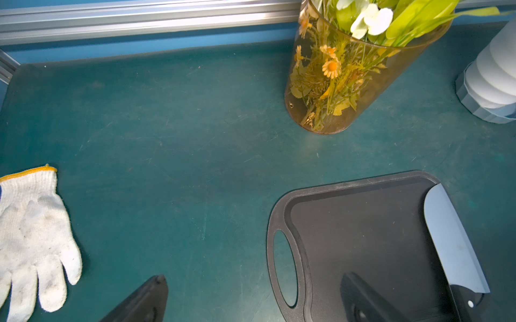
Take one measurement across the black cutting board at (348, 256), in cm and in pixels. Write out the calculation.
Real size ≈ 25.4 cm
Opposite edges: (268, 267), (433, 246)
Apparent size = √((433 - 268)² + (267 - 246)²) = 166 px
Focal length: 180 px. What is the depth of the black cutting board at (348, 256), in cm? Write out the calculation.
Distance = focal length · real size / apparent size = 180 · 25.4 / 166 = 27.5 cm
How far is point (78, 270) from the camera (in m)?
0.24
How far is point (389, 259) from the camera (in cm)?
26.7
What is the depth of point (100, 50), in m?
0.35
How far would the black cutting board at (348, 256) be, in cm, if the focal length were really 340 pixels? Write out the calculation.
Distance = focal length · real size / apparent size = 340 · 25.4 / 166 = 52.0 cm
